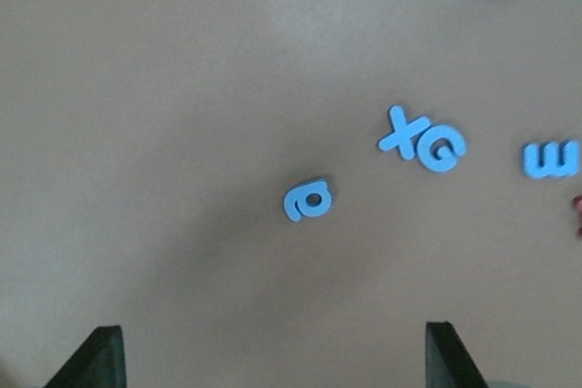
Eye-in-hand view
Judging by the image, how wide do you think the blue letter at (296, 205) is?
approx. 0.023 m
length the blue letter at (296, 205) please
approx. 0.033 m
Estimate the distance between the camera and the blue letter at (296, 205).
approx. 0.357 m
